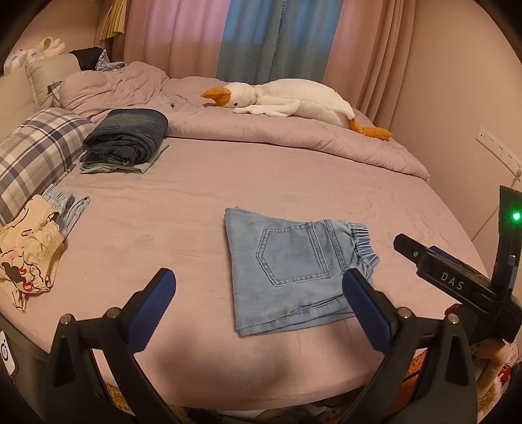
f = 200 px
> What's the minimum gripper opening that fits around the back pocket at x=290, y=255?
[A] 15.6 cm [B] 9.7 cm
B
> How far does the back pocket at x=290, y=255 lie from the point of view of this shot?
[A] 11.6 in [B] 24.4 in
A
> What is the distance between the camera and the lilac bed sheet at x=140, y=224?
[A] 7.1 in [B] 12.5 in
B
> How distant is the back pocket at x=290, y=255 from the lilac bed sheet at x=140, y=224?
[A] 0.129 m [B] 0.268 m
B
